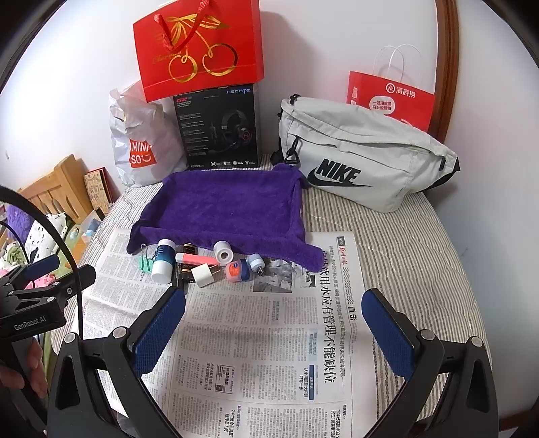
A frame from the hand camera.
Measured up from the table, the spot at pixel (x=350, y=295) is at 0 centimeters.
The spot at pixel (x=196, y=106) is 20 centimeters above the table.
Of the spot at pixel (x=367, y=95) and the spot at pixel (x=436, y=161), the spot at pixel (x=436, y=161) is lower.
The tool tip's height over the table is 17 centimeters.
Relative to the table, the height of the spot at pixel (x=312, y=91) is 20 centimeters.
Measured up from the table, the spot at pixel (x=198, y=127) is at 14 centimeters.
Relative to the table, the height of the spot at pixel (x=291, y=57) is 30 centimeters.
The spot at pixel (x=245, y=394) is 0 centimeters above the table.
